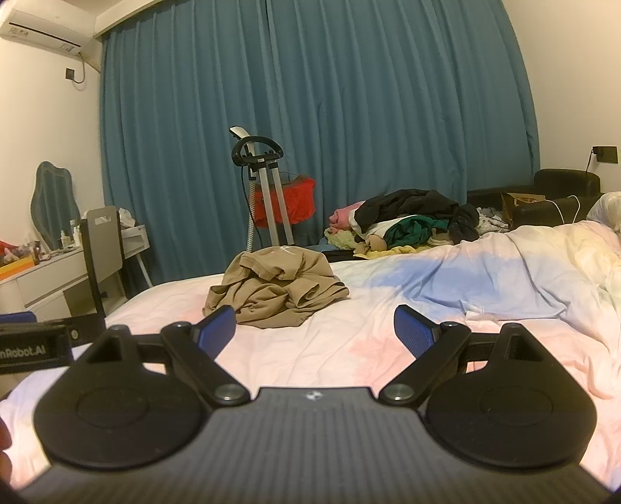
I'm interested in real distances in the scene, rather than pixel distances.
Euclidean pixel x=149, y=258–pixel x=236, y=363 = 1.78 meters
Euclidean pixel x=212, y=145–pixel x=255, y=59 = 0.61 meters
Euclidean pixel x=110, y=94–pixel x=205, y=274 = 1.62 meters
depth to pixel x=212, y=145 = 1.64 meters
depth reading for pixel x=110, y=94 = 1.58 meters
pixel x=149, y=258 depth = 1.80 meters
